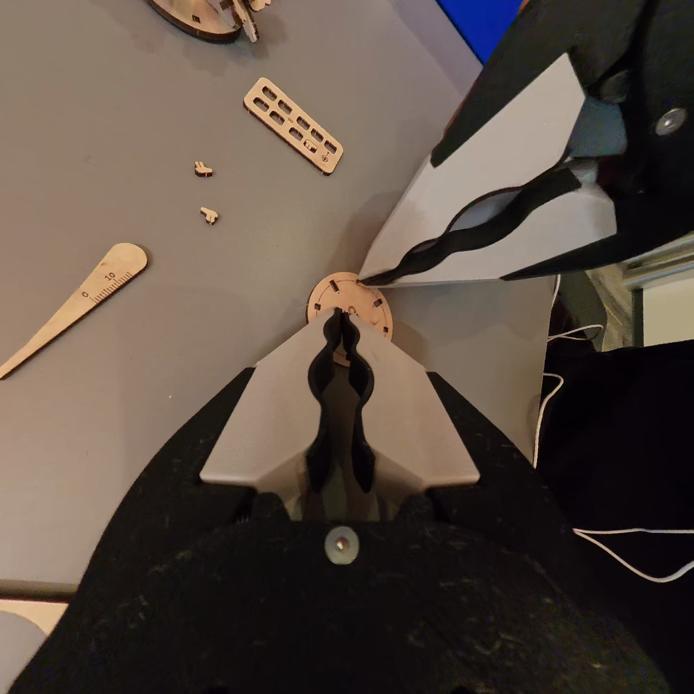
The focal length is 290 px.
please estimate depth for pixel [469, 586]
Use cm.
Approximately 4.6 centimeters
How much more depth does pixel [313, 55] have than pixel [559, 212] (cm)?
Approximately 7.4 centimeters
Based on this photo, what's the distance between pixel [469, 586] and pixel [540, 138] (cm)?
Approximately 11.7 centimeters
